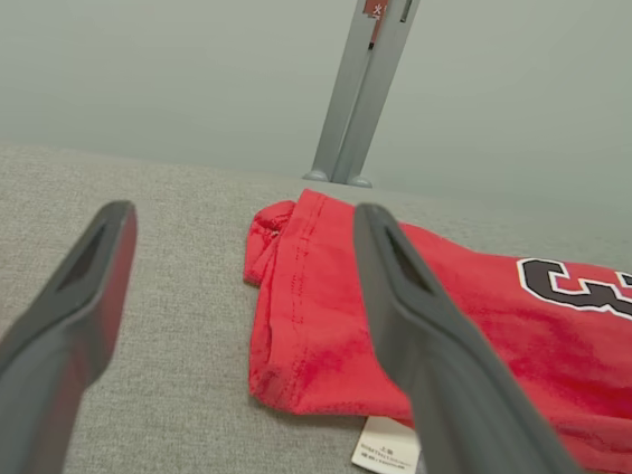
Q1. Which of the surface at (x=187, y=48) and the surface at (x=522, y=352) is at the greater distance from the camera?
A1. The surface at (x=187, y=48)

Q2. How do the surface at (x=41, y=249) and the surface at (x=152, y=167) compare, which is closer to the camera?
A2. The surface at (x=41, y=249)

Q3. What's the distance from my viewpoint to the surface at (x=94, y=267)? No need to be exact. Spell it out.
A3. Three inches

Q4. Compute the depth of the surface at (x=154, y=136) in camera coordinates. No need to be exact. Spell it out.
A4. Twenty-eight inches

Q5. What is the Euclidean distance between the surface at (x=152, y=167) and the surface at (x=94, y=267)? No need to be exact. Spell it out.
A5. Fourteen inches

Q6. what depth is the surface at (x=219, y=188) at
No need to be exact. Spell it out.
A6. Sixteen inches

